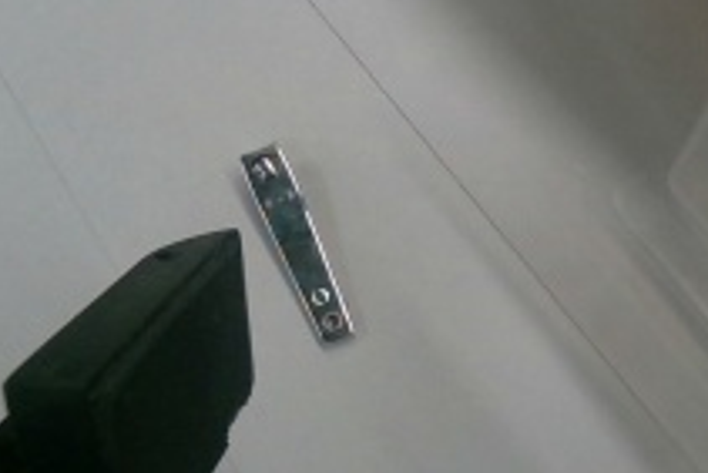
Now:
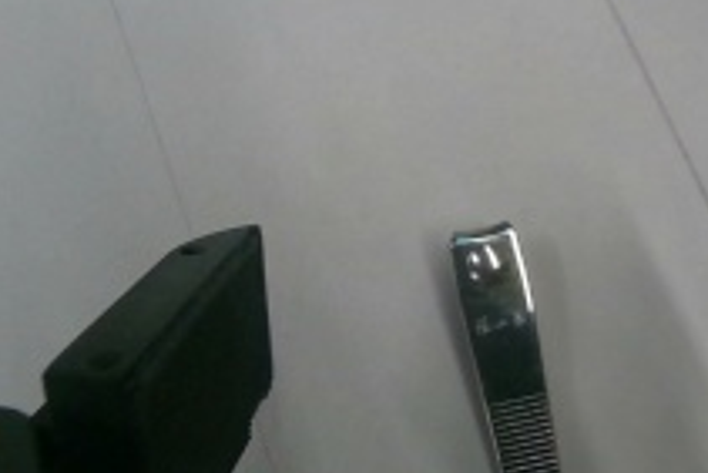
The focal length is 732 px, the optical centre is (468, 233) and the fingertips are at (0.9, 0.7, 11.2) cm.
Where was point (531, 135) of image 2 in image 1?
[287, 100]
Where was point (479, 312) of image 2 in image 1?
[266, 195]
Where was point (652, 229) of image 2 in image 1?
[374, 141]
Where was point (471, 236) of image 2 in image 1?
[253, 153]
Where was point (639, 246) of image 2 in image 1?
[368, 154]
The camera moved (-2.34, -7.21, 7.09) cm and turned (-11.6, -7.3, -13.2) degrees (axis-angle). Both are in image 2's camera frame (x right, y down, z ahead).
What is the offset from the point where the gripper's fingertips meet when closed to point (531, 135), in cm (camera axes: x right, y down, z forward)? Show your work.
Match in image 1: (287, 100)
Lens distortion: small
Corrected for the turn = (287, 100) rotated by (11.6, 7.3, 13.2) degrees = (428, -85)
Shift in y = -85 − 135 = -220 px
Pixels from centre = -85 − 233 = -318 px
Depth = (focal length × move down − pixels from centre × move ahead) / shift = (732 × (-7.21) − (-318) × 7.09) / (-220) = (-5277.72 − (-2254.62)) / (-220) = -3023.1 / (-220) = 13.7 cm
Right of the camera = (x − centre x) × depth / focal length = (531 − 468) × 13.7 / 732 = 1.2 cm
Down from the camera = (y − centre y) × depth / focal length = (135 − 233) × 13.7 / 732 = -1.8 cm
From the fingertips = (right, down, depth) − fingertips = (1.2, -1.8, 13.7) − (0.9, 0.7, 11.2) = (0.3, -2.5, 2.5) cm
Between the fingers? no
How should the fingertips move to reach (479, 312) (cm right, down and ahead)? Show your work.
Match in image 1: (266, 195)
Lens distortion: small
Corrected for the turn = (266, 195) rotated by (11.6, 7.3, 13.2) degrees = (389, 11)
Shift in y = 11 − 312 = -301 px
Pixels from centre = 11 − 233 = -222 px
Depth = (focal length × move down − pixels from centre × move ahead) / shift = (732 × (-7.21) − (-222) × 7.09) / (-301) = (-5277.72 − (-1573.98)) / (-301) = -3703.74 / (-301) = 12.3 cm
Right of the camera = (x − centre x) × depth / focal length = (479 − 468) × 12.3 / 732 = 0.2 cm
Down from the camera = (y − centre y) × depth / focal length = (312 − 233) × 12.3 / 732 = 1.3 cm
From the fingertips = (right, down, depth) − fingertips = (0.2, 1.3, 12.3) − (0.9, 0.7, 11.2) = (-0.7, 0.6, 1.1) cm
Between the fingers? maybe
